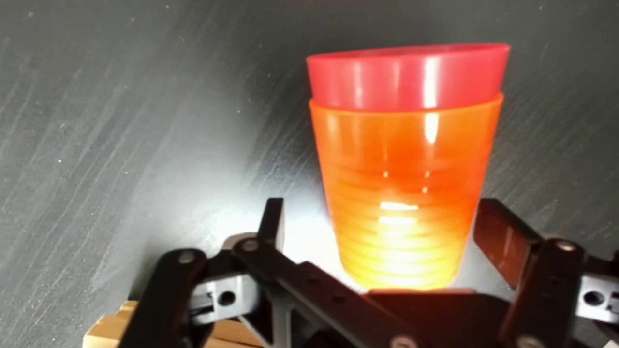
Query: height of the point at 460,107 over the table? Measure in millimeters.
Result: 78mm.
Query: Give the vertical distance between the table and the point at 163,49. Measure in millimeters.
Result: 0mm.
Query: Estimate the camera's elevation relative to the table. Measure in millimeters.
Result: 187mm.
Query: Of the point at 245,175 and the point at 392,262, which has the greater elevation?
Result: The point at 392,262.
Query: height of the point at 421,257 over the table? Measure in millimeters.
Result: 66mm.
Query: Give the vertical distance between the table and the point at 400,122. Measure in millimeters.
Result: 77mm.
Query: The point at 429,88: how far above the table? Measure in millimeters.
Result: 80mm.
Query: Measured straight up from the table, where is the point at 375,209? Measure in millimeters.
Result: 66mm.
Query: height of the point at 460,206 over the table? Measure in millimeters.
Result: 67mm.
